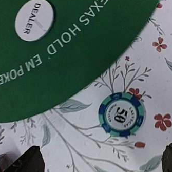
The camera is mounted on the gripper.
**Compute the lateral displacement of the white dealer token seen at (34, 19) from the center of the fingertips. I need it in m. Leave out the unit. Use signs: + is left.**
0.069

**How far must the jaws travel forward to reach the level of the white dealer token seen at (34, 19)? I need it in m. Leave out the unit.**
0.110

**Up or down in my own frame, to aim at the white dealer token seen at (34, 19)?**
up

